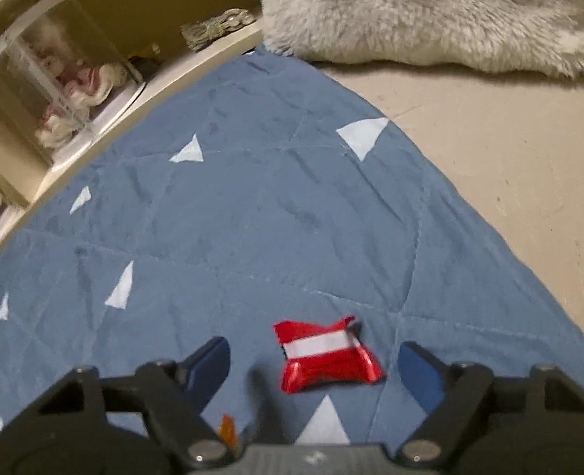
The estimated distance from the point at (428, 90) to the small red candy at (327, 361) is 22.8 cm.
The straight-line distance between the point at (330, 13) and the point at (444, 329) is 26.2 cm.
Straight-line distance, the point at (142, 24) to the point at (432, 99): 54.6 cm.
